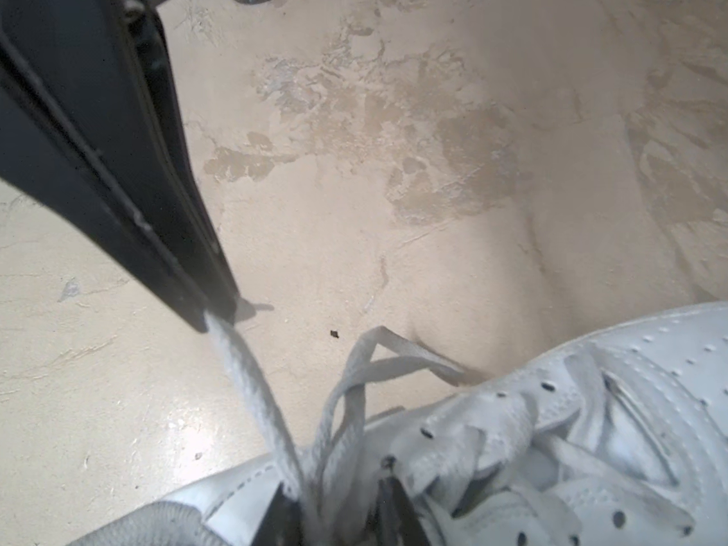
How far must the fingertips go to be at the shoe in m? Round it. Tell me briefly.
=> Looks like 0.08 m.
